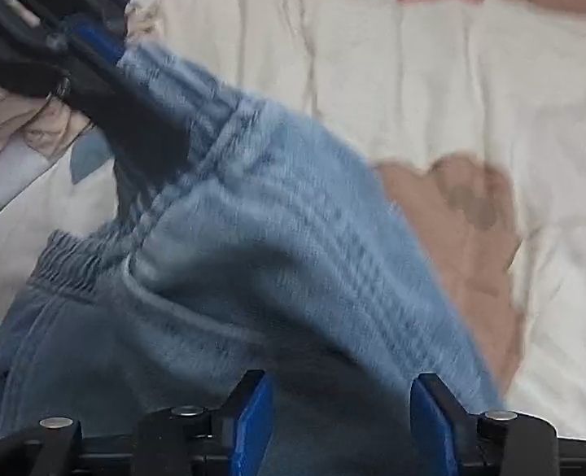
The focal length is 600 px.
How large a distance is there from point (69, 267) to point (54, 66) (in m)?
0.241

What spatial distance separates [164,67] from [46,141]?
309 millimetres

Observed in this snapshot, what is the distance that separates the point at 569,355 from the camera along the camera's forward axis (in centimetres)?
31.3

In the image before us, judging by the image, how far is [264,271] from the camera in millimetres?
164

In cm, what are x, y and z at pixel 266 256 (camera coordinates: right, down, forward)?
(-0.7, 0.5, 16.2)

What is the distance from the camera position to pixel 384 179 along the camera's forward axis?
376 millimetres

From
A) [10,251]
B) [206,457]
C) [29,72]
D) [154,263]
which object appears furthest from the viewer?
[10,251]

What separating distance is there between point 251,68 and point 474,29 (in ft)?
0.534

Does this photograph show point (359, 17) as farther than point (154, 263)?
Yes

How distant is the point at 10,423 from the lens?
335 millimetres

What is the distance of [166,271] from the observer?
171 mm

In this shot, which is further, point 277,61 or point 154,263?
point 277,61

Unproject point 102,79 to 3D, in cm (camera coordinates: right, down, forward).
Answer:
(-5.3, -4.4, 16.2)

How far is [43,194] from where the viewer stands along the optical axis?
0.426m

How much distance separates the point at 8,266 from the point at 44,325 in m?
0.083

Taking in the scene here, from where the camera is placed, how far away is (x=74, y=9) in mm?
181

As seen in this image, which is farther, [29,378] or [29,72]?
[29,378]

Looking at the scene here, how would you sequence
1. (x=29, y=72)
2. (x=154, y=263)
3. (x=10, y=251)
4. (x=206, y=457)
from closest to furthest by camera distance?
1. (x=206, y=457)
2. (x=29, y=72)
3. (x=154, y=263)
4. (x=10, y=251)

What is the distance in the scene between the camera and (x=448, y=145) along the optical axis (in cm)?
37.7

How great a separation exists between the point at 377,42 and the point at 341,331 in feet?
1.014

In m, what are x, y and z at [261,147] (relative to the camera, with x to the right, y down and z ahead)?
(-0.009, -0.025, 0.168)

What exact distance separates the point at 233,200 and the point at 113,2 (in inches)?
3.39

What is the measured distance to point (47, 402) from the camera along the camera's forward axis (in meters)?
0.327
